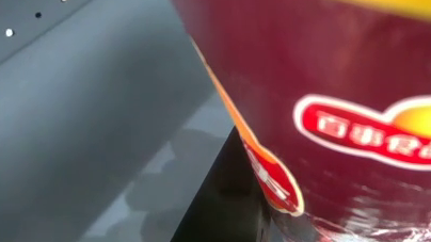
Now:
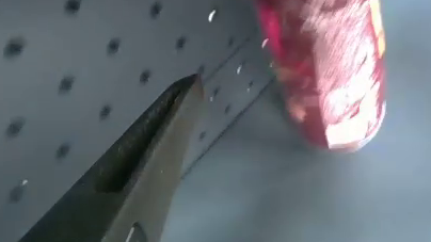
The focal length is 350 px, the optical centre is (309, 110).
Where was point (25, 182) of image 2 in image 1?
out of view
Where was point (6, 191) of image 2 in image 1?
out of view
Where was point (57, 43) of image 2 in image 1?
out of view
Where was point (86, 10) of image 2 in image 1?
out of view
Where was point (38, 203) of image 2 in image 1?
out of view
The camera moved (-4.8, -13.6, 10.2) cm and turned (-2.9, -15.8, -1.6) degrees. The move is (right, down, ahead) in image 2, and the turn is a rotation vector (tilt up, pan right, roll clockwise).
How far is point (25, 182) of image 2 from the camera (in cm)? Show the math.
Match in image 1: out of view, so can't triangulate
Depth by eye ≈ 15.0 cm
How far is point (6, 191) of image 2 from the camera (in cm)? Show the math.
Match in image 1: out of view, so can't triangulate
Depth by eye ≈ 14.5 cm
